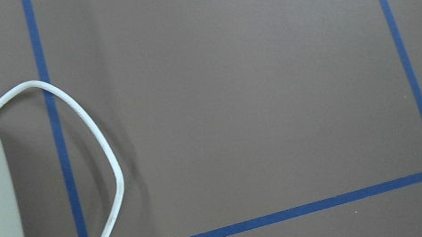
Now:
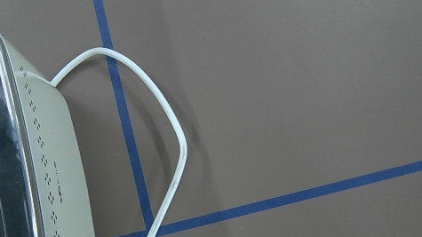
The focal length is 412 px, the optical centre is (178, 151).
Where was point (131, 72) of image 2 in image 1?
[67, 106]
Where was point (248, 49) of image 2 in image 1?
[186, 82]
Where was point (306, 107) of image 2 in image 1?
[243, 140]
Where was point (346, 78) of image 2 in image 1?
[282, 111]
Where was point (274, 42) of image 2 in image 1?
[212, 75]
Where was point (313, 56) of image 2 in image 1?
[249, 89]
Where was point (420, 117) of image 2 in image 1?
[352, 148]
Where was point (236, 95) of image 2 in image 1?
[175, 128]
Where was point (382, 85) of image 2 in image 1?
[316, 118]
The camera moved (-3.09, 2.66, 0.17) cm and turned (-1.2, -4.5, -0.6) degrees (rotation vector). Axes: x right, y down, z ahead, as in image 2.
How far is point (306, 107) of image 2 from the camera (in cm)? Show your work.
Same point in image 1: (243, 140)
Lens distortion: small
Corrected for the turn = (243, 140) rotated by (1.2, 4.5, 0.6) degrees = (277, 132)
Shift in x = 277 - 306 = -29 px
Pixels from centre = 277 - 178 = 99 px
Depth = (focal length × move right - pixels from centre × move ahead) / shift = (412 × (-3.09) - 99 × 0.17) / (-29) = (-1273.08 - 16.83) / (-29) = -1289.91 / (-29) = 44.5 cm
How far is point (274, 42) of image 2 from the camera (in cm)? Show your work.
Same point in image 1: (212, 75)
Lens distortion: small
Corrected for the turn = (212, 75) rotated by (1.2, 4.5, 0.6) degrees = (246, 66)
Shift in x = 246 - 274 = -28 px
Pixels from centre = 246 - 178 = 68 px
Depth = (focal length × move right - pixels from centre × move ahead) / shift = (412 × (-3.09) - 68 × 0.17) / (-28) = (-1273.08 - 11.56) / (-28) = -1284.64 / (-28) = 45.9 cm
